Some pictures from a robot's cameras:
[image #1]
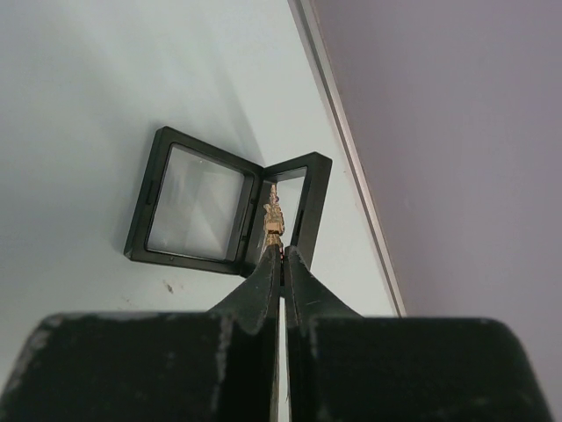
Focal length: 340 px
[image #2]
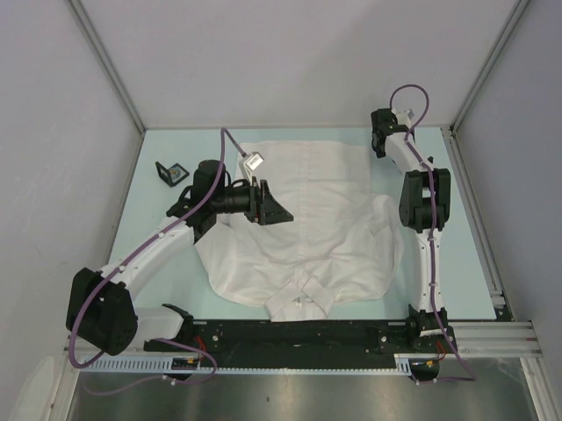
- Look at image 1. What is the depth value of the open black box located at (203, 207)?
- About 7.9 inches
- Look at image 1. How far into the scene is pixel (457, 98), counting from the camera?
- About 11.1 inches
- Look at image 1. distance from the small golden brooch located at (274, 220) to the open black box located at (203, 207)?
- About 2.7 inches
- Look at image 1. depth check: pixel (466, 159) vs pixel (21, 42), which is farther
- Pixel (466, 159)
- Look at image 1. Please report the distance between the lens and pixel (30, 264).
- About 5.8 inches
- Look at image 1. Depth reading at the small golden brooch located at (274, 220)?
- About 5.8 inches
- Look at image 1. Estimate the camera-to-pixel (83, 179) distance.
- About 6.2 inches
